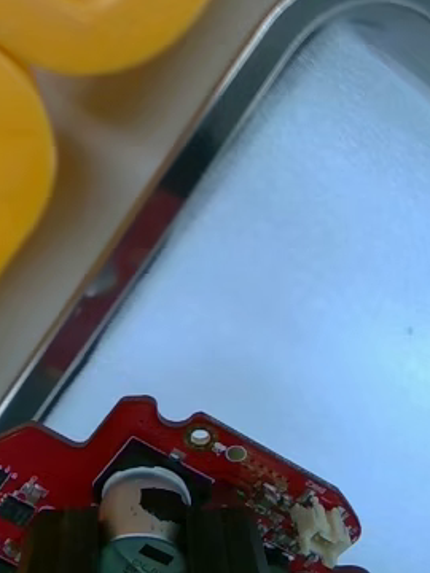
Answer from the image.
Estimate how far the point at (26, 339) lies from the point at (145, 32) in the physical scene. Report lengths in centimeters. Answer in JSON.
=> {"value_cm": 13.2}
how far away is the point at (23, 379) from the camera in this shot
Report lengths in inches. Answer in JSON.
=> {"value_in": 7.6}
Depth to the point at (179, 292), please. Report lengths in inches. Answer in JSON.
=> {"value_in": 8.6}
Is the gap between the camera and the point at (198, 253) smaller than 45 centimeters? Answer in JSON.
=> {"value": true}
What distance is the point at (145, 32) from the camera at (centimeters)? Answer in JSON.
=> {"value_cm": 12.1}
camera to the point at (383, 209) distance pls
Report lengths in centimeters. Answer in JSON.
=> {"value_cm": 22.0}
